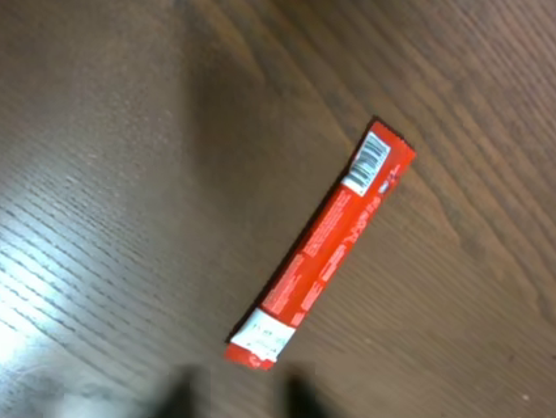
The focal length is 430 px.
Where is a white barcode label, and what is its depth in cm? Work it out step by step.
Position in the image: (366, 167)
Endpoints: (353, 190), (380, 139)
Apparent size = sqrt((380 - 353)**2 + (190 - 139)**2) = 58 px
True size ~ 3.2 cm
Depth = focal length * true size / apparent size = 430 * 3.2 / 58 = 23.7 cm
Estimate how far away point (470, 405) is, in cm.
30.0
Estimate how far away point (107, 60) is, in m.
0.204
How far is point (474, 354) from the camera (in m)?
0.290
